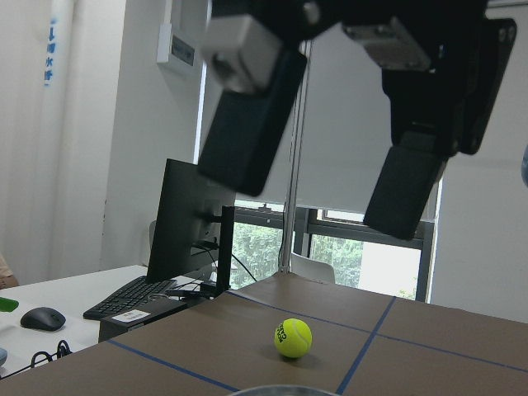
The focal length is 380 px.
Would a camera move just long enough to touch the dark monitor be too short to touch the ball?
No.
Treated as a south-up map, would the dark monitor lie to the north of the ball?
No.
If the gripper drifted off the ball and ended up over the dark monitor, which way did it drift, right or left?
Left.
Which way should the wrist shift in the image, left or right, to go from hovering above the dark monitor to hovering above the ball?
Right.
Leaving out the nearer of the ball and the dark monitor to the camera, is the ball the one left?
No.
